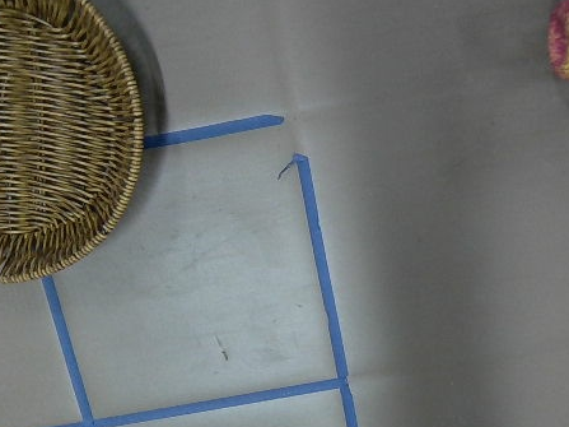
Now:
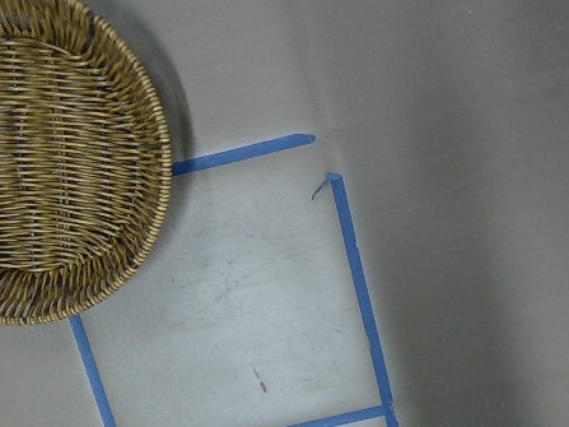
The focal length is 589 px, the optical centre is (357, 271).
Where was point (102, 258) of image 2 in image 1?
[75, 223]
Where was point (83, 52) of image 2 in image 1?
[64, 26]
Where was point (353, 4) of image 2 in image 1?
out of view
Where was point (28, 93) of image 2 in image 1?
[10, 62]
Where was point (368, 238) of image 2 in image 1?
[330, 218]
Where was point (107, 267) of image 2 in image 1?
[79, 232]
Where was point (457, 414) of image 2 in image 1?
[408, 390]
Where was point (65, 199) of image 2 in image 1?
[42, 165]
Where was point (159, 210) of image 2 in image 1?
[130, 181]
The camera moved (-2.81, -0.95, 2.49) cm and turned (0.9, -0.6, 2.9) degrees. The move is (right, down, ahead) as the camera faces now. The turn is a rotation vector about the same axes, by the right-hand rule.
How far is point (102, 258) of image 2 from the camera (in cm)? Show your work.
Match in image 1: (75, 223)
Lens distortion: small
Corrected for the turn = (75, 223) rotated by (-0.9, 0.6, -2.9) degrees = (81, 247)
Disparity in x = 81 − 102 = -21 px
Pixels from centre = 81 − 357 = -276 px
Depth = (focal length × move right − pixels from centre × move ahead) ÷ disparity = (589 × (-2.81) − (-276) × 2.49) ÷ (-21) = (-1655.09 − (-687.24)) ÷ (-21) = -967.85 ÷ (-21) = 46.1 cm
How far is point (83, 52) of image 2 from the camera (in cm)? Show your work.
Match in image 1: (64, 26)
Lens distortion: small
Corrected for the turn = (64, 26) rotated by (-0.9, 0.6, -2.9) degrees = (62, 53)
Disparity in x = 62 − 83 = -21 px
Pixels from centre = 62 − 357 = -295 px
Depth = (focal length × move right − pixels from centre × move ahead) ÷ disparity = (589 × (-2.81) − (-295) × 2.49) ÷ (-21) = (-1655.09 − (-734.55)) ÷ (-21) = -920.54 ÷ (-21) = 43.8 cm
